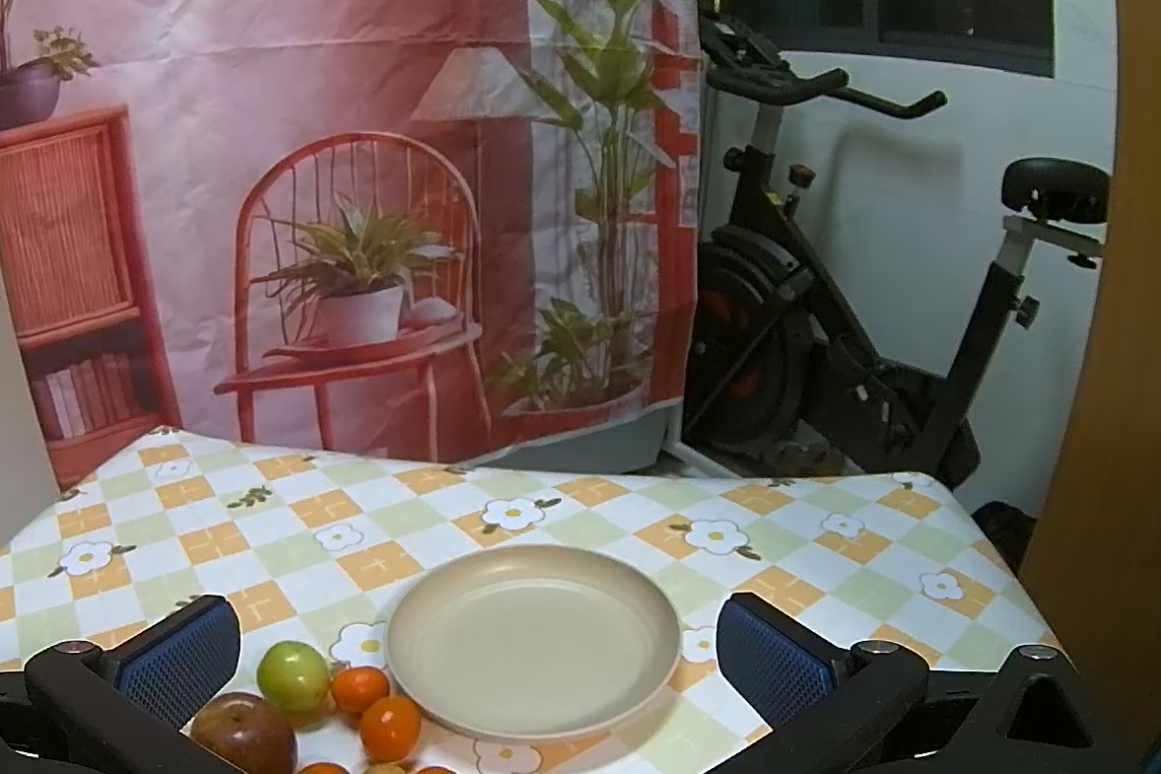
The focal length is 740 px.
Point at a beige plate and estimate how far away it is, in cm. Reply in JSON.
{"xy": [519, 640], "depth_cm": 49.4}
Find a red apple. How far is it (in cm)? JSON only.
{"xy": [240, 729], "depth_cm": 36.0}
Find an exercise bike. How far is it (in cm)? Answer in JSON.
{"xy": [783, 355], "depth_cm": 141.0}
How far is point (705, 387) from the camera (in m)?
1.606
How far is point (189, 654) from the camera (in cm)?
10.9
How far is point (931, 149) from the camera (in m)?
1.231
